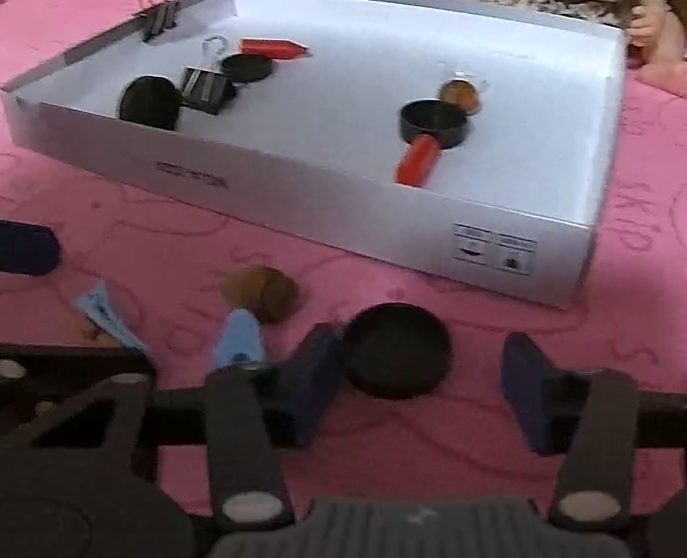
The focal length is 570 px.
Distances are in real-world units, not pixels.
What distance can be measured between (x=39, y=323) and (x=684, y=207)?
270mm

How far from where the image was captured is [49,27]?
45.8 centimetres

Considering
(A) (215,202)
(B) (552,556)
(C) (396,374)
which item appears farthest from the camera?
(A) (215,202)

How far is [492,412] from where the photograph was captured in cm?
16.0

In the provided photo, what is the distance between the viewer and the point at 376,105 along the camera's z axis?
0.965 feet

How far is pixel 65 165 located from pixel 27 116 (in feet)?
0.114

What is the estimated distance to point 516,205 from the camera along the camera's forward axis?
0.228m

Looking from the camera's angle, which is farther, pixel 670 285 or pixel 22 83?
pixel 22 83

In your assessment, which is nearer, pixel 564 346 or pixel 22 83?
pixel 564 346

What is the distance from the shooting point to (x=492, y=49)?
34.7cm

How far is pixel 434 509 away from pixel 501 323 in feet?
0.435

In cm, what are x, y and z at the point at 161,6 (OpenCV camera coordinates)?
(-13.1, -18.1, 35.1)

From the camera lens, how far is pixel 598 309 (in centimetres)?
18.7

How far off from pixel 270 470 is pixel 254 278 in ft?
0.381

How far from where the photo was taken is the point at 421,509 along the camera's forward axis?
59mm

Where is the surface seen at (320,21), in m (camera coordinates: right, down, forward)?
(-0.020, -0.185, 0.390)

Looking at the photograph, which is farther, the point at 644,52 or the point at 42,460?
the point at 644,52

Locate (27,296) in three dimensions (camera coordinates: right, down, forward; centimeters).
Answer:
(-12.2, 1.0, 19.9)

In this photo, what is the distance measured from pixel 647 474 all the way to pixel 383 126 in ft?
0.672

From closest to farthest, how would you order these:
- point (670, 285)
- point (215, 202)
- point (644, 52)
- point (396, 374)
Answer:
point (396, 374), point (670, 285), point (215, 202), point (644, 52)

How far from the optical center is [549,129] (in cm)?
27.4

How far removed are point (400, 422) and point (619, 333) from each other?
3.18 inches

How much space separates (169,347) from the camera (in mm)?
181
